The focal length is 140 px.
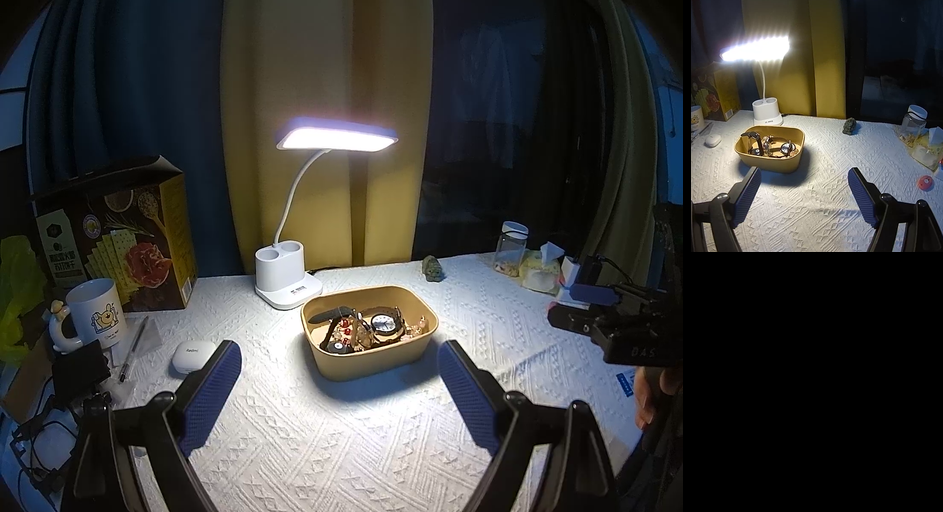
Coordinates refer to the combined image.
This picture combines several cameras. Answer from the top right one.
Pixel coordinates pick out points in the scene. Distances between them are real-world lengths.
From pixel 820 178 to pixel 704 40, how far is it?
2.406ft

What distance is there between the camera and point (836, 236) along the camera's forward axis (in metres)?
0.178

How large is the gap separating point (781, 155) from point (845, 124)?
21.3 centimetres

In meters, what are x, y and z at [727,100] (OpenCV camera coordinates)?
(-0.357, -0.105, 0.468)

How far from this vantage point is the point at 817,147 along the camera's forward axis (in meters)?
0.376

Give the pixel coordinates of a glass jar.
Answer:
(914, 124)

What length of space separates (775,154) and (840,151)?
0.172m

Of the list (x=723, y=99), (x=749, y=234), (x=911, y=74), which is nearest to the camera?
(x=749, y=234)

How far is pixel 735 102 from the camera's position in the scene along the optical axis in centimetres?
52.5

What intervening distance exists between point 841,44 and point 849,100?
0.211 meters

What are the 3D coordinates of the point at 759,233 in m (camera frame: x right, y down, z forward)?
(-0.097, 0.190, 0.173)

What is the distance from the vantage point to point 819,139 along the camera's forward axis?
0.406 meters

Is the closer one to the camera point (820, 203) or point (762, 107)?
point (820, 203)

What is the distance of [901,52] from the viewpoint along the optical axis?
359mm

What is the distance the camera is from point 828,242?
16.9 centimetres

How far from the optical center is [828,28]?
0.311m

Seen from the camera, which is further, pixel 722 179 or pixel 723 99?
pixel 723 99

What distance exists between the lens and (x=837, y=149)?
0.367 metres

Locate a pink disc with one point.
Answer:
(925,182)
